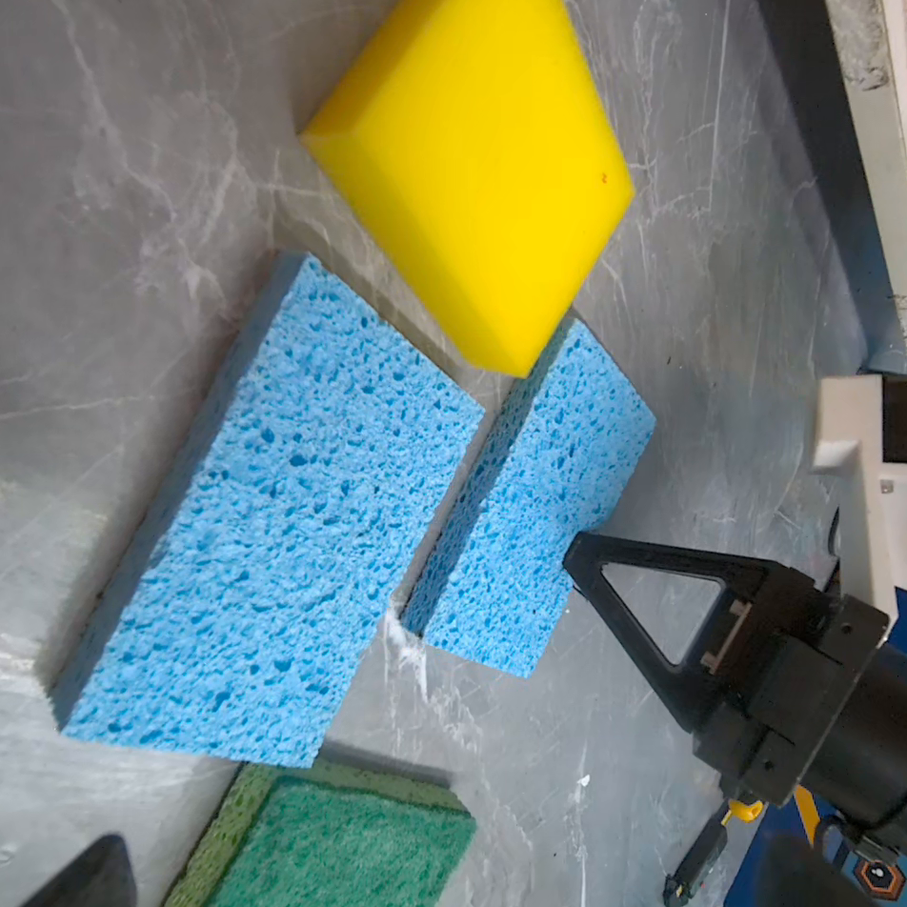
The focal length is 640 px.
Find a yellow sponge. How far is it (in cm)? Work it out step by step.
Pixel: (461, 137)
Endpoints: (395, 10), (591, 269)
Apparent span = √((591 - 395)² + (269 - 10)²) = 325 px
Real span ≈ 8.5 cm
Distance from the camera = focal length · real span / apparent span = 640 · 8.5 / 325 = 16.7 cm
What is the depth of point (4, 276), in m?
0.128
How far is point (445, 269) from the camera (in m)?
0.169
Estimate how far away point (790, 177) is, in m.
0.323
